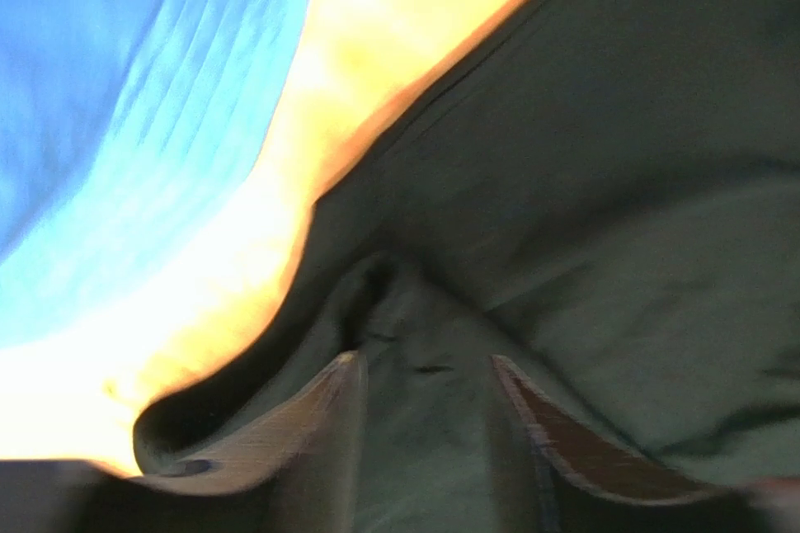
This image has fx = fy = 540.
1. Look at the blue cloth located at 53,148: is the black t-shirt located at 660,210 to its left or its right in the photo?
right
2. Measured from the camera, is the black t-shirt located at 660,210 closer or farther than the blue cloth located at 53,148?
farther
